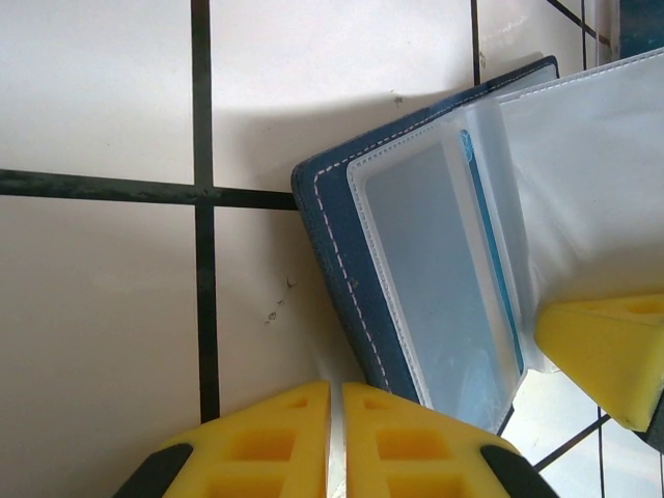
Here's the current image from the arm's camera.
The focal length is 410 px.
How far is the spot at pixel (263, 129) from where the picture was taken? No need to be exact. About 4 in.
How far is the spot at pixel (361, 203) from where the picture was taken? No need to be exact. About 3 in.
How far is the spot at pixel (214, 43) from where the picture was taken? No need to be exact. About 3 in.
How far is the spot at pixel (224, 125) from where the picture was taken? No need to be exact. About 3 in.
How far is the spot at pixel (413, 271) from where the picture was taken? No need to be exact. About 4 in.
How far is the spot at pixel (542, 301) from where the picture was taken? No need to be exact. About 6 in.
